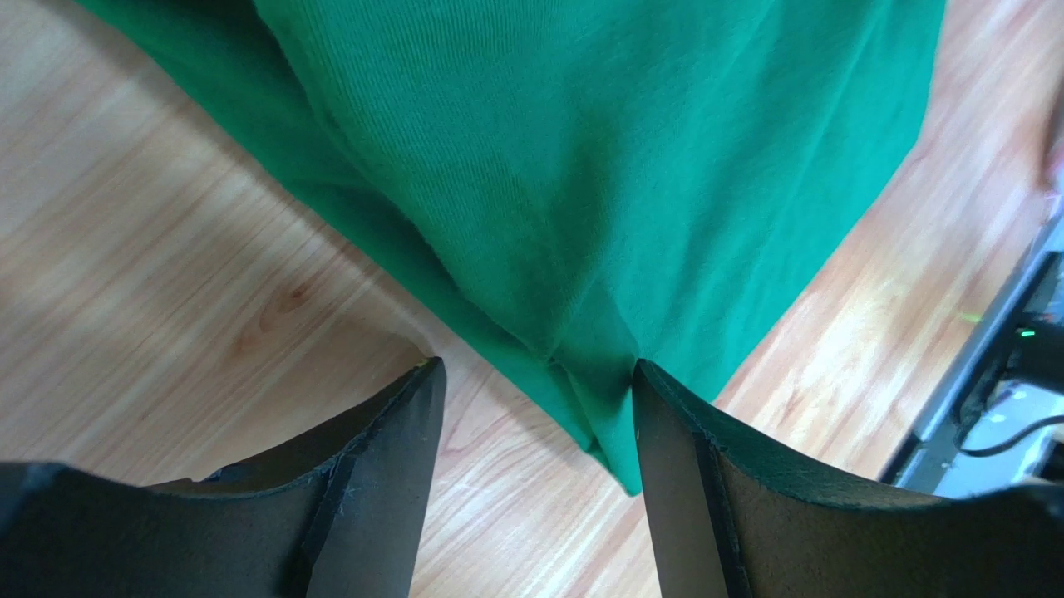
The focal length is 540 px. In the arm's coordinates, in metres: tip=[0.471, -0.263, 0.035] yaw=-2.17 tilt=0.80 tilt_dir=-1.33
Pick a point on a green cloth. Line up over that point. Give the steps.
Green cloth: pixel (603, 164)
Going straight down, the gripper lands at: (536, 373)
Offset right in the picture ~ -0.006 m (measured in the arm's xy plane; from this camera angle, the point appears right of the landing spot)
Offset up in the picture ~ 0.057 m
Picture right, in the arm's axes = (cos(yaw), sin(yaw)) = (cos(-2.17), sin(-2.17)) = (-0.564, -0.826)
Picture up, in the arm's axes = (-sin(yaw), cos(yaw)) = (0.826, -0.564)
Move = offset right * picture right + offset up * picture up = -0.006 * (-0.564, -0.826) + 0.057 * (0.826, -0.564) = (0.050, -0.027) m
Target = tip + move = (0.471, -0.263) + (0.050, -0.027) = (0.521, -0.290) m
Length of the move = sqrt(0.050**2 + (-0.027)**2) = 0.057 m
Already lined up (within 0.02 m)? 0.057 >= 0.02, so no
